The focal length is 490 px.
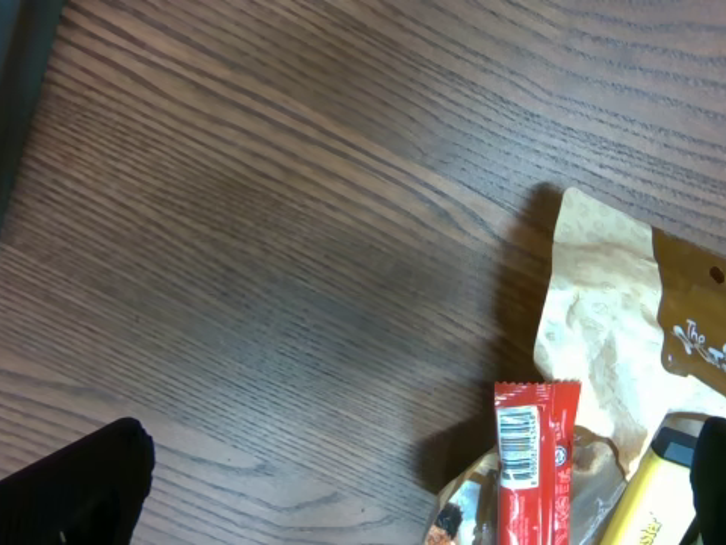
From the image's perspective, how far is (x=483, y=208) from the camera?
8.32 inches

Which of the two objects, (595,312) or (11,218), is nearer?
(595,312)

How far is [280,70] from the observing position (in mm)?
205

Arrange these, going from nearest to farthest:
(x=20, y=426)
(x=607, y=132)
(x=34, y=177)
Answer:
(x=607, y=132)
(x=34, y=177)
(x=20, y=426)

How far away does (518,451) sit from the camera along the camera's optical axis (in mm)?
182

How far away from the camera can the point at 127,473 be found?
88 mm

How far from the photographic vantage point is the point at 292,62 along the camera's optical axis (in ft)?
0.67

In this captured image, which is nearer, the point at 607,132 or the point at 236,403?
the point at 607,132

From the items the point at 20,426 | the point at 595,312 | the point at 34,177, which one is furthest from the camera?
the point at 20,426

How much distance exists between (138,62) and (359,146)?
3.75 inches

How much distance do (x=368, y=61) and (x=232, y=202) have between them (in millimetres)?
83

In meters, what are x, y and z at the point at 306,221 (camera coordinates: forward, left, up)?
(0.218, 0.024, 0.022)

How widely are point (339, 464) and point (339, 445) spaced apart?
0.40 inches

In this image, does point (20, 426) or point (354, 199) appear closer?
point (354, 199)

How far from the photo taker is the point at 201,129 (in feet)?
0.70

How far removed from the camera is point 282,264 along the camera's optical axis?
8.80 inches

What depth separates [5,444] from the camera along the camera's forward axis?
0.25 meters

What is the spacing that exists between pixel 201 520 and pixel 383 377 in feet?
0.40

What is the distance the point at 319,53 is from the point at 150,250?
0.369 feet

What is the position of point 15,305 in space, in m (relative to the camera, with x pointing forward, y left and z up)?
(0.237, 0.156, -0.015)

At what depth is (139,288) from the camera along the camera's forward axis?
231 millimetres

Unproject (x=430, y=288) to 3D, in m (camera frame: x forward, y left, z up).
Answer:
(0.221, -0.031, -0.007)

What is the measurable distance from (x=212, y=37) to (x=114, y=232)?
3.69 inches
